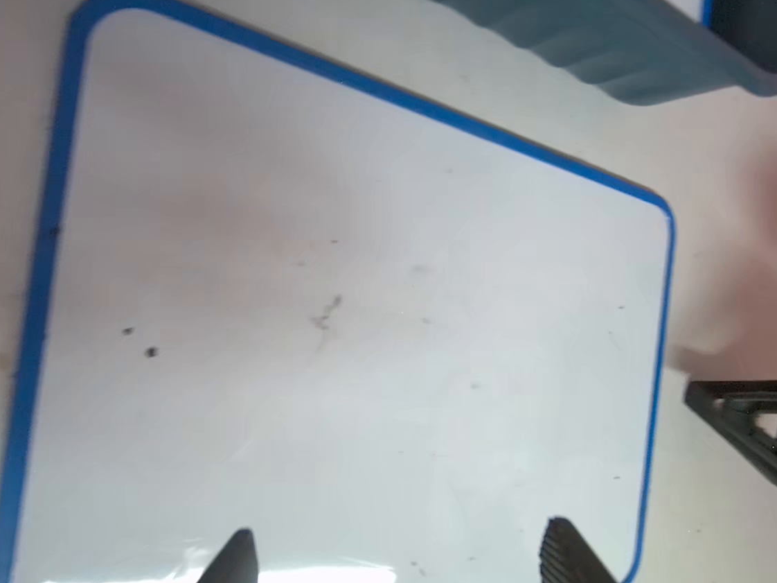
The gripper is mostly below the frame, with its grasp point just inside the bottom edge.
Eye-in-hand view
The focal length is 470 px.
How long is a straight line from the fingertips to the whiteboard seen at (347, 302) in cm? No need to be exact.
10 centimeters.
